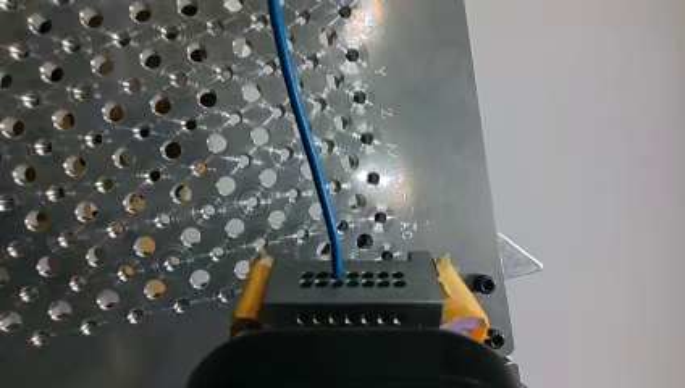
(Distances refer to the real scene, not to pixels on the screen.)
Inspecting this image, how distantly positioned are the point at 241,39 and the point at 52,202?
4.29 inches

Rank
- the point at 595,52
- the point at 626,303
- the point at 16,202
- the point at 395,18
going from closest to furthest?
the point at 16,202
the point at 395,18
the point at 595,52
the point at 626,303

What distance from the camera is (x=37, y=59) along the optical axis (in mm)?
205

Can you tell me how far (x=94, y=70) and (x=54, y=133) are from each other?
0.105 ft

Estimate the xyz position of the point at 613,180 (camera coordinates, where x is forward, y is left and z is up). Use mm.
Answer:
(305, -167, 17)

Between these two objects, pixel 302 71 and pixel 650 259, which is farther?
pixel 650 259

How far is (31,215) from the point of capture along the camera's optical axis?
209 millimetres

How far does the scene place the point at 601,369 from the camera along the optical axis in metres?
0.317

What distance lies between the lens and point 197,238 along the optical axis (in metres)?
0.224

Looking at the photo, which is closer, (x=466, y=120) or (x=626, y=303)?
(x=466, y=120)

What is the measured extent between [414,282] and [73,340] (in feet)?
0.565

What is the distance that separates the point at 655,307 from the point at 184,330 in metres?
0.296

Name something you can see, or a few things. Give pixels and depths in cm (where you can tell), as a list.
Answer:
- blue cable [301, 128]
- black connector [351, 283]: 12.0 cm

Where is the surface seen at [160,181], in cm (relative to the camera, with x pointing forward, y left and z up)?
(21.9, 8.3, 1.2)

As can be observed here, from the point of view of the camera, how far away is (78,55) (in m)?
0.208

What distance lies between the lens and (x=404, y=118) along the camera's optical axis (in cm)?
24.3

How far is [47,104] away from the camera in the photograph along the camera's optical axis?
207 millimetres

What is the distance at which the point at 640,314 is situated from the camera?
0.320 meters
